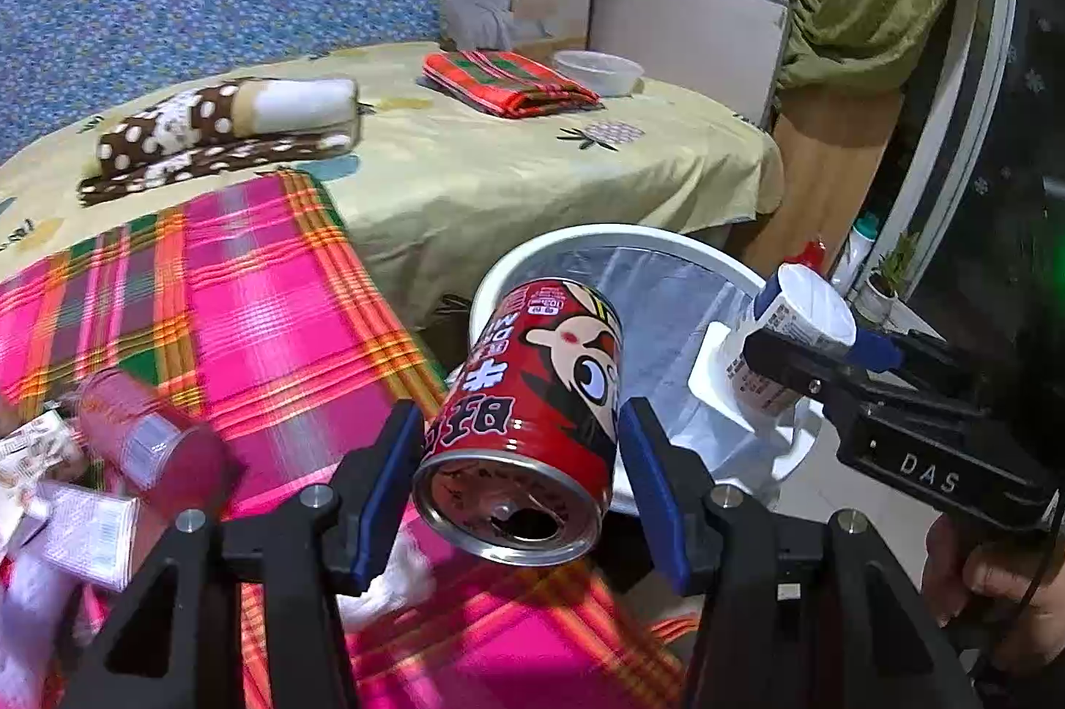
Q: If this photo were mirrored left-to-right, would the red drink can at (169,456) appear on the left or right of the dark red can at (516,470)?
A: right
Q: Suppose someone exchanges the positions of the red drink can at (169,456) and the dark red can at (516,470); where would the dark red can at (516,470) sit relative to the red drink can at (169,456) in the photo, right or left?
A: left
